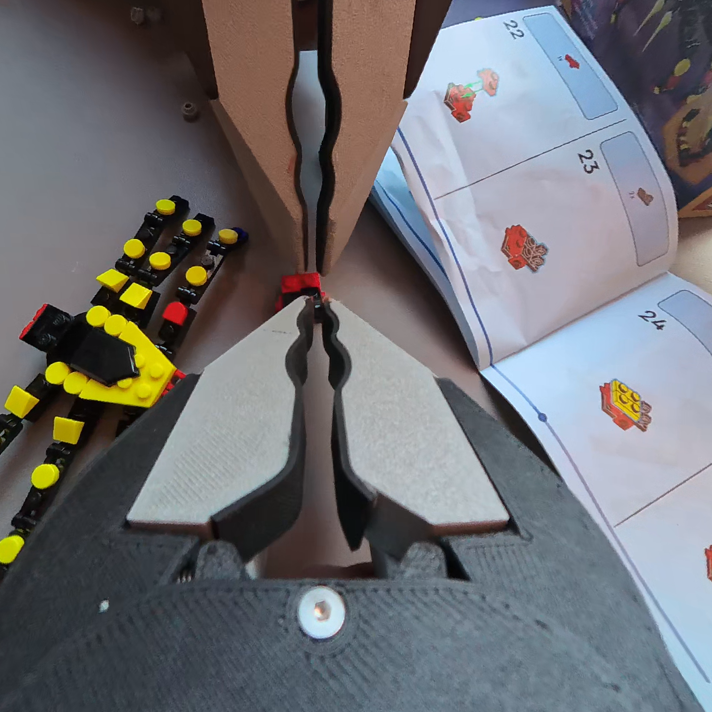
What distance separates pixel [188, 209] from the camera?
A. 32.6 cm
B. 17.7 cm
B.
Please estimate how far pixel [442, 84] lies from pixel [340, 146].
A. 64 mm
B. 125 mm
A.
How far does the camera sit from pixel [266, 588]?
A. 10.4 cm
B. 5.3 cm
B.
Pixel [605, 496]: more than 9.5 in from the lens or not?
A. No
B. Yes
A.
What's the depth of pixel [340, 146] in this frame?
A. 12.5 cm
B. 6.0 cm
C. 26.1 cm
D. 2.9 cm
A.
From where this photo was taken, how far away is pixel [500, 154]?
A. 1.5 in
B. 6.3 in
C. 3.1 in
B.
